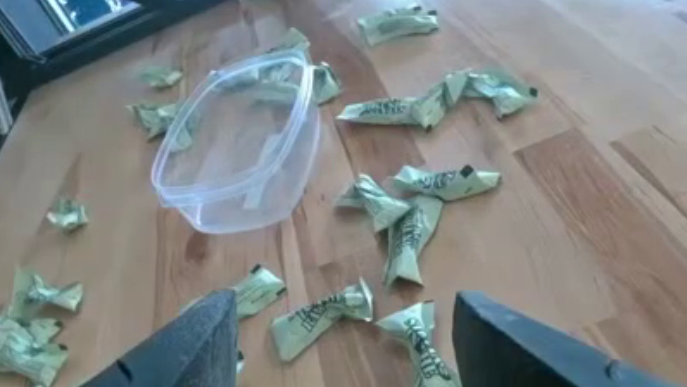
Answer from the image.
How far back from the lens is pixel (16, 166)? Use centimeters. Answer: around 54.4 centimeters
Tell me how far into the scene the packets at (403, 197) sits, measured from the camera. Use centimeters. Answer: around 32.7 centimeters
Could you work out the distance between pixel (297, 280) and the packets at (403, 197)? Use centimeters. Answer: around 7.8 centimeters
